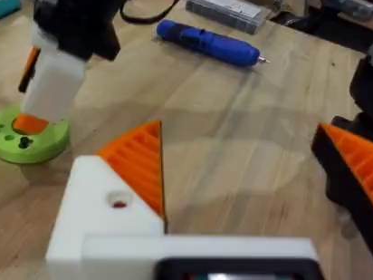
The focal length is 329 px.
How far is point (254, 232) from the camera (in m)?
0.343
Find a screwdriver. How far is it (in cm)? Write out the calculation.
Location: (210, 42)
Opposite edges: (206, 55), (214, 33)
Size in the image = √((214 − 206)² + (55 − 33)²) = 23 px
Physical size ≈ 4.4 cm
Distance = focal length × physical size / size in the image = 329 × 4.4 / 23 = 62.9 cm
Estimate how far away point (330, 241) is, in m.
0.353
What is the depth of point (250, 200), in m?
0.376
